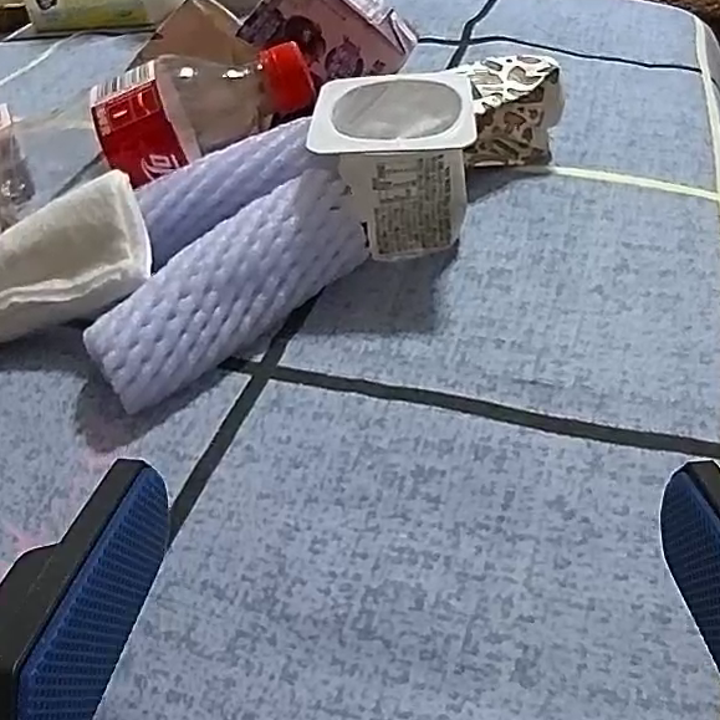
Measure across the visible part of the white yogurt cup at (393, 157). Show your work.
Physical size ≈ 7.6 cm
Edges: (385, 76), (404, 258)
Size in pixels = √((404 - 385)² + (258 - 76)²) = 183 px
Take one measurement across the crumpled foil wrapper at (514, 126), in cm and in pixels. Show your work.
Physical size ≈ 5.5 cm
Edges: (508, 54), (518, 167)
Size in pixels = √((518 - 508)² + (167 - 54)²) = 113 px
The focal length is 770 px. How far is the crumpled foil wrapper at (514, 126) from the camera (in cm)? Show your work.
Depth = focal length · physical size / size in pixels = 770 · 5.5 / 113 = 37.5 cm
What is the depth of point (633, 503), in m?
0.21
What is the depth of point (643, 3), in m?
0.56
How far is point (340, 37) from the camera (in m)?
0.34
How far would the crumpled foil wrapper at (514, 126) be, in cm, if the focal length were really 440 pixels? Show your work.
Depth = focal length · physical size / size in pixels = 440 · 5.5 / 113 = 21.4 cm
